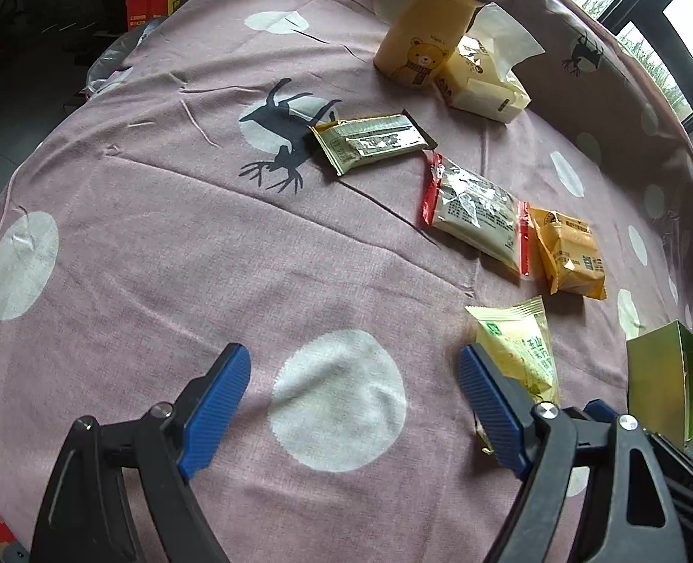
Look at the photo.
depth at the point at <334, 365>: 14.3cm.
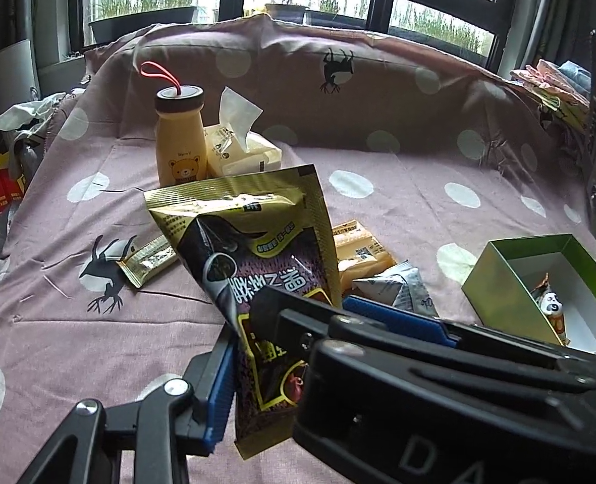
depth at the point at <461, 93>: 56.1cm.
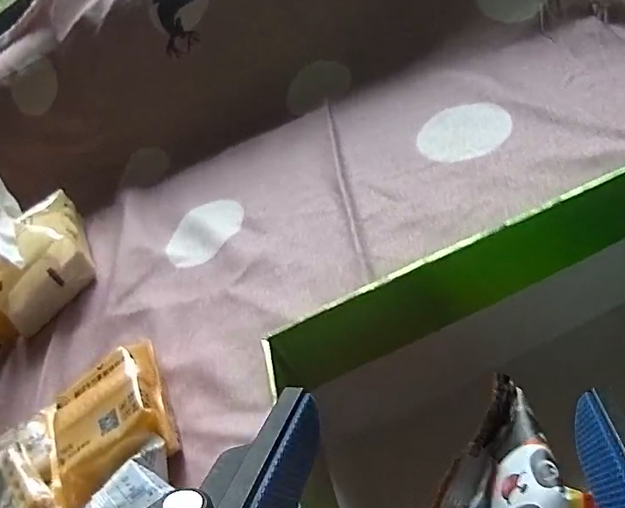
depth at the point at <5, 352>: 41.7cm.
